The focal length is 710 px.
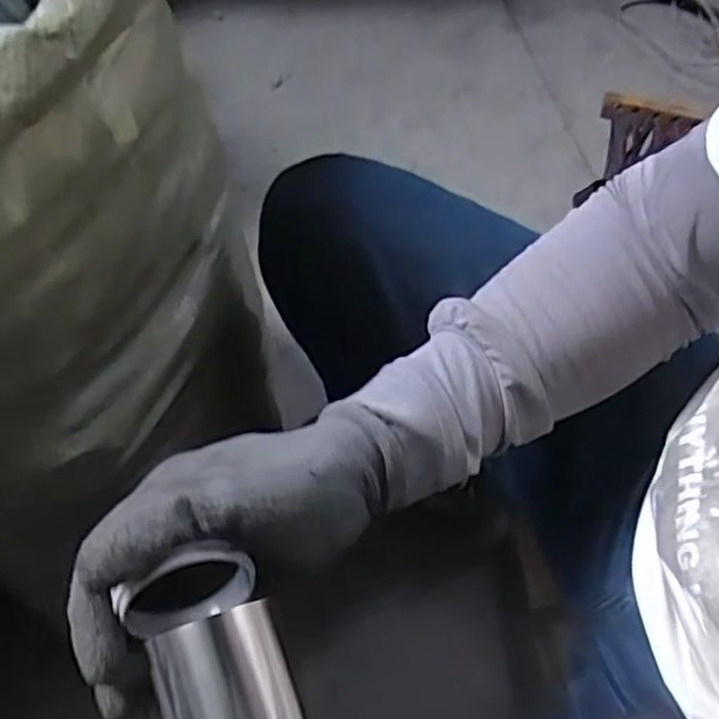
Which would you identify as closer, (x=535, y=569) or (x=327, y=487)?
(x=327, y=487)

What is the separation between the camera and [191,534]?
286mm

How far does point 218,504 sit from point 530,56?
1271 mm

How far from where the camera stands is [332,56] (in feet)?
4.31

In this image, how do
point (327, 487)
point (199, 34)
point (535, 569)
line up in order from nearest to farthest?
point (327, 487), point (535, 569), point (199, 34)

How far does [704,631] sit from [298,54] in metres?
1.16

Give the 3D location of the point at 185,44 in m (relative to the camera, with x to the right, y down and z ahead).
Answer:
(-0.257, -0.463, 1.133)

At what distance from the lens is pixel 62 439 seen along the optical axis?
0.47 meters

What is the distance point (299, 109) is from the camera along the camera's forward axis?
49.90 inches

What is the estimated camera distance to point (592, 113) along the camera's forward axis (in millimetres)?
1245

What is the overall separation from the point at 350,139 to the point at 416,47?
0.21 metres

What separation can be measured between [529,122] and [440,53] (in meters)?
0.20

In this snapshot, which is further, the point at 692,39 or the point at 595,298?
the point at 692,39

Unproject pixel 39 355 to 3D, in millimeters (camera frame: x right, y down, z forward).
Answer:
(-183, -1, 422)

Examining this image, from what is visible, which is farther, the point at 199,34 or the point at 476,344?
the point at 199,34

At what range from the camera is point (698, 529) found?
0.33 metres

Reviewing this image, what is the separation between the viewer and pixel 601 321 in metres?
0.38

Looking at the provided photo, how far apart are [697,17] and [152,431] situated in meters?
1.24

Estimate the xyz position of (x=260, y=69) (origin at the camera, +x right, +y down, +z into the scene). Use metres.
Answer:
(-0.155, -0.460, 1.211)

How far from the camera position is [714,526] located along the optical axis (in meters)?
0.33

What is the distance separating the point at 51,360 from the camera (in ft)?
1.42

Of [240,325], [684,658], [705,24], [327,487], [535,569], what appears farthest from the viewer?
[705,24]

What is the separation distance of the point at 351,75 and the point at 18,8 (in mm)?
1014
